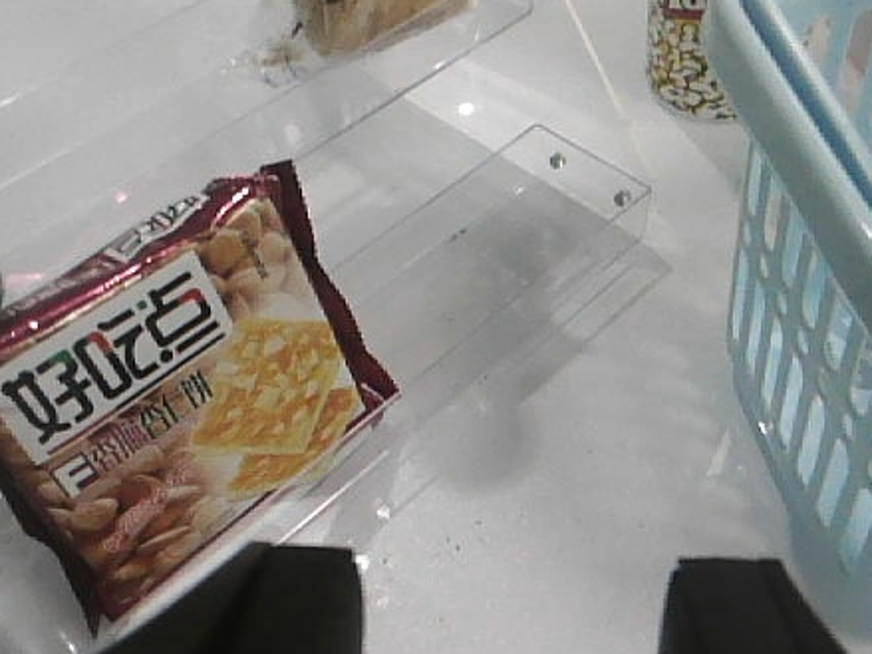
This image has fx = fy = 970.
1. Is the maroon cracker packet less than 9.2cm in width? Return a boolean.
False
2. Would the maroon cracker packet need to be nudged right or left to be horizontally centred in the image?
Right
